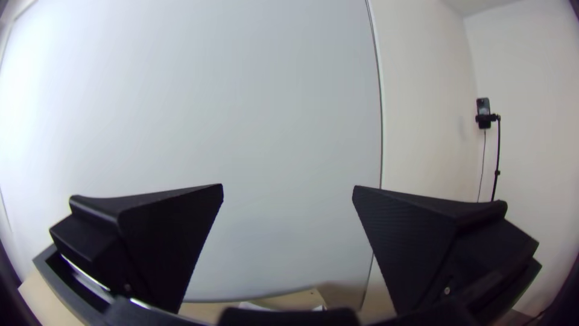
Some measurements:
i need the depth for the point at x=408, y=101 65.4 centimeters
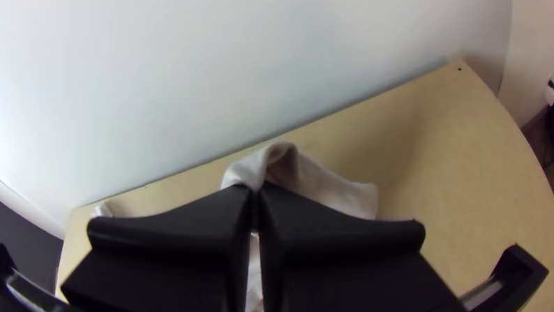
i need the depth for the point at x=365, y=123 33.6 centimeters
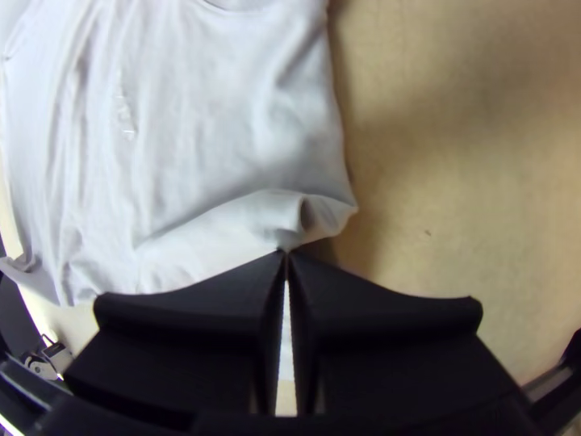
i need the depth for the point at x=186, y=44 13.9 centimeters
